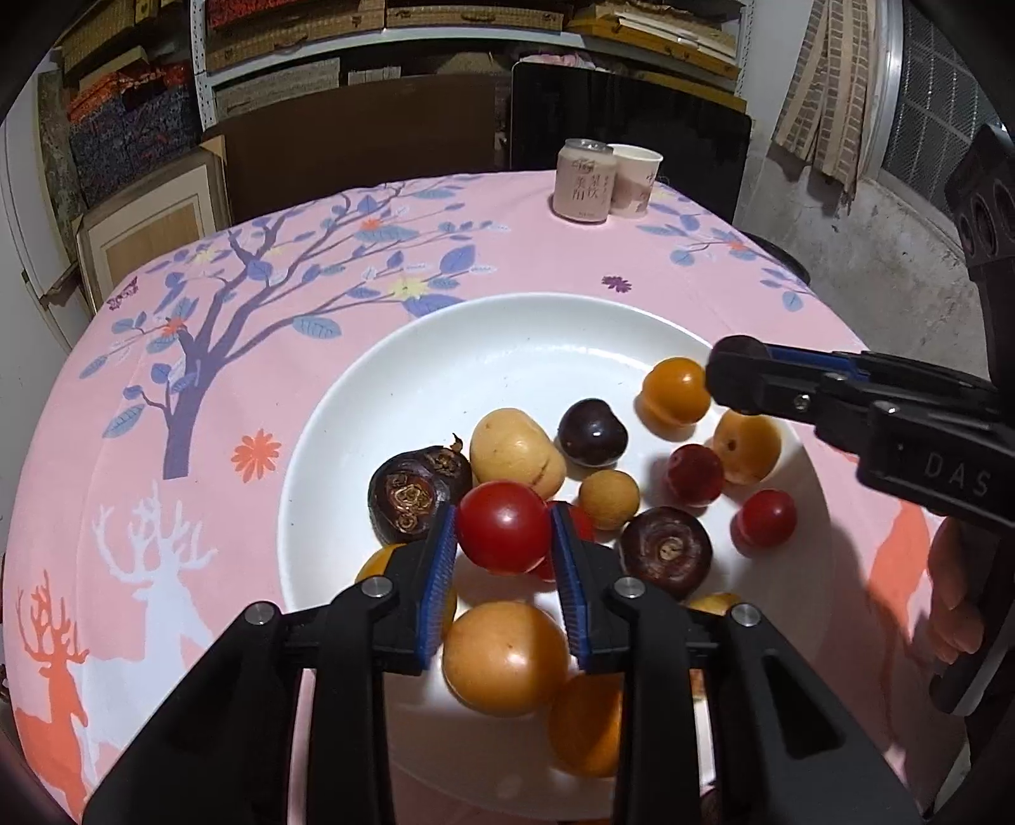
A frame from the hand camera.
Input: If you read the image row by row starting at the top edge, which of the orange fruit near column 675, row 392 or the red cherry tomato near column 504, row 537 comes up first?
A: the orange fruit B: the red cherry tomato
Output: A
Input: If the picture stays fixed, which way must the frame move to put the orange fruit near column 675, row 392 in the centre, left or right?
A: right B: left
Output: A
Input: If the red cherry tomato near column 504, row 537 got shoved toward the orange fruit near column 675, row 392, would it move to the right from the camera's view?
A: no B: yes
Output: B
